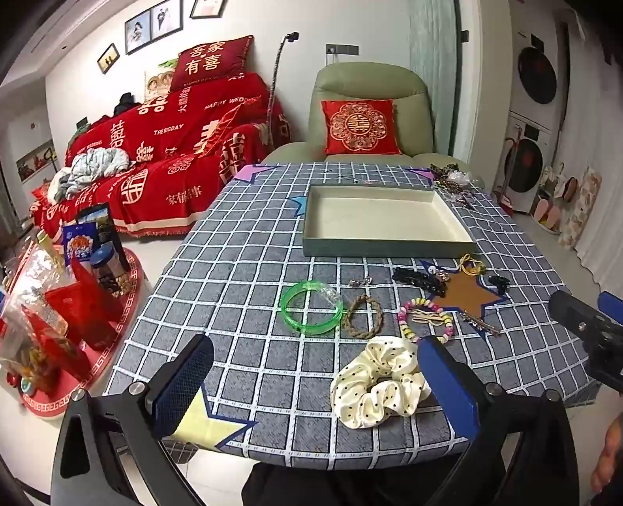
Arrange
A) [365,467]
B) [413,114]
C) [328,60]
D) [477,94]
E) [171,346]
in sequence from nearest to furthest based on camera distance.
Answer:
[365,467]
[171,346]
[477,94]
[413,114]
[328,60]

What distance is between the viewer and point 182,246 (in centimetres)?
40.9

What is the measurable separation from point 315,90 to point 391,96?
0.481m

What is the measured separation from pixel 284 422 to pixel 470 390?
0.188 metres

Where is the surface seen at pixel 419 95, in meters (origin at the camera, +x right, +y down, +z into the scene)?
(0.686, -1.022, 1.213)

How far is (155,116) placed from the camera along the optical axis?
1.467 metres

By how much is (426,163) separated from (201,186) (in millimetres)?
1185

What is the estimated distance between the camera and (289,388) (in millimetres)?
216

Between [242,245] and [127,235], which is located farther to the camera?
[127,235]

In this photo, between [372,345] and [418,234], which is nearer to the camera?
[372,345]

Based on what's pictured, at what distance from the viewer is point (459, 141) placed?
1.232 metres

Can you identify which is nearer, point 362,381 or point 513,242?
point 362,381

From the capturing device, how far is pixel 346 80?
124.6cm

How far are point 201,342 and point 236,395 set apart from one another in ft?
0.533

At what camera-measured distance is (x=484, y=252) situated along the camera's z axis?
372 millimetres

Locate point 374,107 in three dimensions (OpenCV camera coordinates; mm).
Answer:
(352, -834, 1175)

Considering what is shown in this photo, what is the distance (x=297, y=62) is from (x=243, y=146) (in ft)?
3.563

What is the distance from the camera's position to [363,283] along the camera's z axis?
32.6 cm

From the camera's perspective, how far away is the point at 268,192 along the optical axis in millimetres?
579

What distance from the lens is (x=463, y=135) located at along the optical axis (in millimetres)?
1175

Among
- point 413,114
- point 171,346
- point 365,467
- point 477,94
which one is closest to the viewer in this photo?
point 365,467

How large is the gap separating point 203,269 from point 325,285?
0.641 ft

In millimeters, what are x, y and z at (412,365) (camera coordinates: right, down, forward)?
(91, 100, 189)
